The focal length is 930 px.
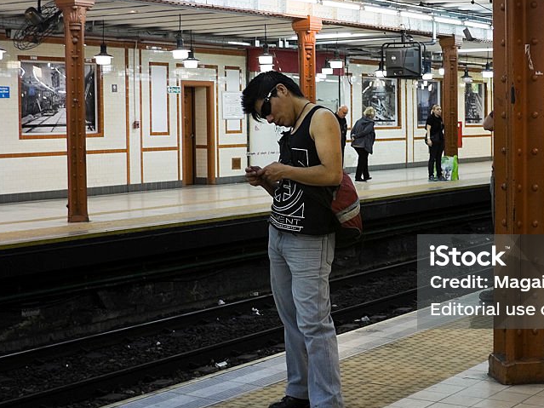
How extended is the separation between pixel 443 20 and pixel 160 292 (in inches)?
402

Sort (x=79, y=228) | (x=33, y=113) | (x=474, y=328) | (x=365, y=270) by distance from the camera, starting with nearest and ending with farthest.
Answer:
(x=474, y=328) < (x=79, y=228) < (x=365, y=270) < (x=33, y=113)

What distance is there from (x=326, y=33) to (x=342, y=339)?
14912 mm

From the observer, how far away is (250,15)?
16195mm

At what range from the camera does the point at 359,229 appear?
434 cm

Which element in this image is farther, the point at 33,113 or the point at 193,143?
the point at 193,143

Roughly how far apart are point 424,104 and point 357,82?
3.59 m

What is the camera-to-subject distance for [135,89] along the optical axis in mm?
19332

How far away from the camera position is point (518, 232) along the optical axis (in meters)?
4.86

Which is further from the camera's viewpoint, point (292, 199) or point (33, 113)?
point (33, 113)

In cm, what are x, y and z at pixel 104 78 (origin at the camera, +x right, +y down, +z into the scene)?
(-331, -248, 1856)

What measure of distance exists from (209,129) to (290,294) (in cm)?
1697

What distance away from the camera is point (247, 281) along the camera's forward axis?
43.6 ft

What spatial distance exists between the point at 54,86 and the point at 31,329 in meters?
8.06

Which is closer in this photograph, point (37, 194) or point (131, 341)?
point (131, 341)

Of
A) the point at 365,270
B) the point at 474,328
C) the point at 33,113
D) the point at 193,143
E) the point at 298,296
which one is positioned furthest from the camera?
the point at 193,143

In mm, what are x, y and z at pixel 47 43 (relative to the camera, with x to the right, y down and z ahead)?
(-4146, -2961, 17402)

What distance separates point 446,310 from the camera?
733 cm

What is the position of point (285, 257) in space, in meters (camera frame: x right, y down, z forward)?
(0.06, 0.25, 4.35)

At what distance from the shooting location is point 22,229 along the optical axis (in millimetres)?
12084

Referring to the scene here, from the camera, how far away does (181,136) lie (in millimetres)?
20598

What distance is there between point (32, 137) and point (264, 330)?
9.40 m

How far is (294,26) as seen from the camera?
53.9 ft
